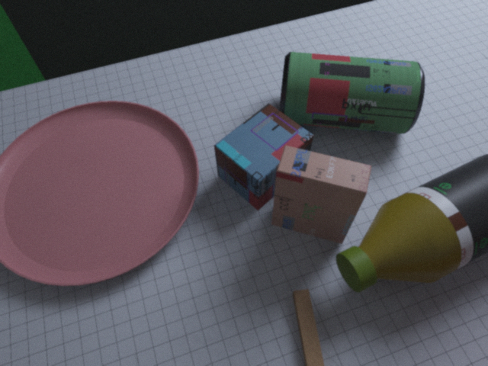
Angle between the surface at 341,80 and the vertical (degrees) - 63°
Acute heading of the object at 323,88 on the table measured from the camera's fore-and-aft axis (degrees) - 81°
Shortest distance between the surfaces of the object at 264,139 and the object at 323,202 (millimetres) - 7 millimeters
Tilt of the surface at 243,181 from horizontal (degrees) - 90°
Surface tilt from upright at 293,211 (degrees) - 0°
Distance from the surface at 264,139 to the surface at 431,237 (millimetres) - 144 millimeters
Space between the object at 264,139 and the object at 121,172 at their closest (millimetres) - 16 millimeters
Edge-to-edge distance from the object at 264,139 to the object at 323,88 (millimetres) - 10 millimeters
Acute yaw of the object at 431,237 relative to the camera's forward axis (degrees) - 65°
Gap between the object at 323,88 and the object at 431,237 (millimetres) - 54 millimeters
